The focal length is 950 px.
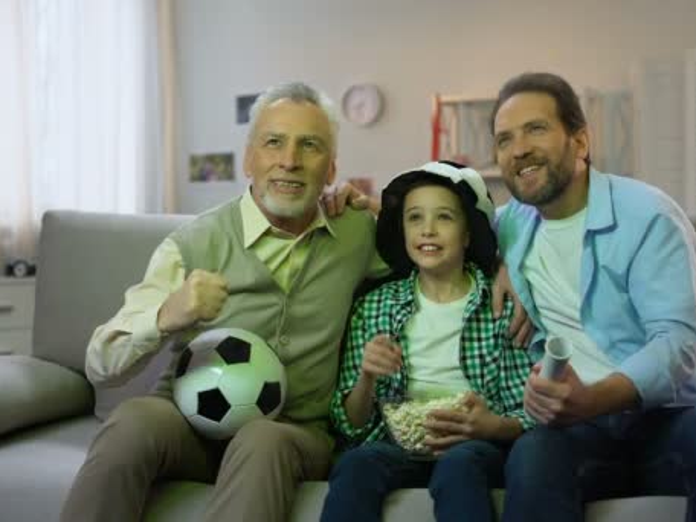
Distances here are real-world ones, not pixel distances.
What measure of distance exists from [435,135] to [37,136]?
78.6 inches

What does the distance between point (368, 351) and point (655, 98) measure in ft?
11.5

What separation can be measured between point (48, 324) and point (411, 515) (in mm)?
1134

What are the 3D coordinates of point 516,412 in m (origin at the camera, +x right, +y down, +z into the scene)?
(0.32, 0.28, 1.78)

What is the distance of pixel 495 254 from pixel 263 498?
28.3 inches

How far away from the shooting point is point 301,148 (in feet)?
6.50

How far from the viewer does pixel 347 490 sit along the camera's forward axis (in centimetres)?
156

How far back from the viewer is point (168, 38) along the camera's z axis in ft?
18.4

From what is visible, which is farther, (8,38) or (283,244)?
(8,38)

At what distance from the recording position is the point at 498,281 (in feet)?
6.22

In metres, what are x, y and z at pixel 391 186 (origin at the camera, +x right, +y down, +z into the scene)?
(0.09, -0.15, 1.97)

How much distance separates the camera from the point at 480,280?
1917 millimetres

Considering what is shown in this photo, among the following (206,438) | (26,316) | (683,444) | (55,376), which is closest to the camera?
(683,444)

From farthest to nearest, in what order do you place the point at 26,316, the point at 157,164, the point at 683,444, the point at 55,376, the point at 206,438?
the point at 157,164
the point at 26,316
the point at 55,376
the point at 206,438
the point at 683,444

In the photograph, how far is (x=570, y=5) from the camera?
4.94 meters

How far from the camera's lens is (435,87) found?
5179 millimetres

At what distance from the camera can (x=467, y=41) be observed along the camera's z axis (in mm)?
5123

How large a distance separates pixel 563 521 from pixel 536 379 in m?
0.22

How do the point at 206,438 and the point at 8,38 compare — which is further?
the point at 8,38

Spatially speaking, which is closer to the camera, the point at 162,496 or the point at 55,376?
the point at 162,496

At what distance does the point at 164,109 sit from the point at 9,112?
115 centimetres

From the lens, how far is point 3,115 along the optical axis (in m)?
4.54

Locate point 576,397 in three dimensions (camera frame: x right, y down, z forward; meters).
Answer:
(0.36, 0.21, 1.48)
